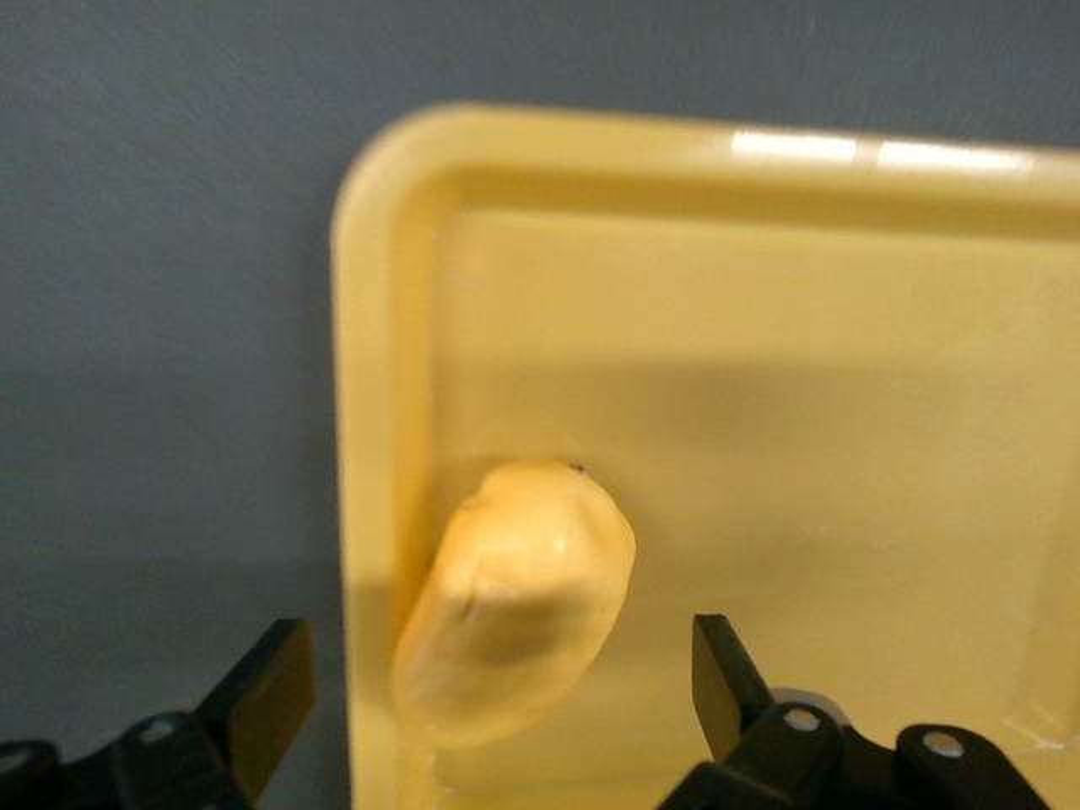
[request] how long is the thing, the potato @ (515, 601)
Round it.
[reply] Probably 9 cm.
[request] Estimate the distance from the camera to the potato @ (515, 601). Round it.
[reply] About 18 cm.
[request] Let me know whether the potato @ (515, 601) exceeds 2.3 cm in width. Reply YES or NO.
[reply] YES
